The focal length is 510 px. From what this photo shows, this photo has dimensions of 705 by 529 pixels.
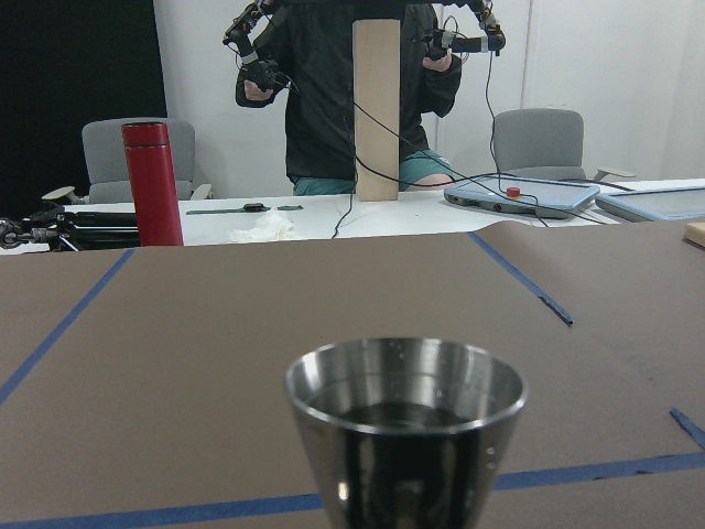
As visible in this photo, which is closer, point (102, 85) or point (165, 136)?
point (165, 136)

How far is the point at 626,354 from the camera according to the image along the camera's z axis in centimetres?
36.2

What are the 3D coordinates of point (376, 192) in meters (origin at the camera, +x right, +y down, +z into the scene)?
(0.055, -0.179, 1.224)

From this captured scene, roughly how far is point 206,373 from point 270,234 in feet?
1.974

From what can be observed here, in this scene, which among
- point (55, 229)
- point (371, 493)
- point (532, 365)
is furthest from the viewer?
point (55, 229)

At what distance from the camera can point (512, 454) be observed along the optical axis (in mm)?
270

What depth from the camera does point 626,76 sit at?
2553 millimetres

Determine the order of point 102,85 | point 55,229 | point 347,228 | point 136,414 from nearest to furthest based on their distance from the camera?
1. point 136,414
2. point 55,229
3. point 347,228
4. point 102,85

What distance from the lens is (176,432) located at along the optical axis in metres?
0.292

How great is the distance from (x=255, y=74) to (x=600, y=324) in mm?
1136

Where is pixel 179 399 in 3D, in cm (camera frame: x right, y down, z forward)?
(-10.9, 8.3, 32.1)

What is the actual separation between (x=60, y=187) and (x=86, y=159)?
226 mm

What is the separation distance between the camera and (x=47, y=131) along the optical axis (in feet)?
6.876

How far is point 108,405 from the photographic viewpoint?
1.039ft

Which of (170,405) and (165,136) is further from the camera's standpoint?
(165,136)

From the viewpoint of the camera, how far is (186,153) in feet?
6.895

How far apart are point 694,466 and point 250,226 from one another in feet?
2.920

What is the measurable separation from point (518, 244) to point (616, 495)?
1.217 ft

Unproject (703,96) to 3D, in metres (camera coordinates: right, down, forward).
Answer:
(1.727, -0.843, 2.510)

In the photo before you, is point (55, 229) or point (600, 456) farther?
point (55, 229)

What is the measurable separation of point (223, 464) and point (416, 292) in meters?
0.251

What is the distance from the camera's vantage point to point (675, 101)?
2648 mm

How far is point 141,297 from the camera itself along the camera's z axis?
1.539 ft
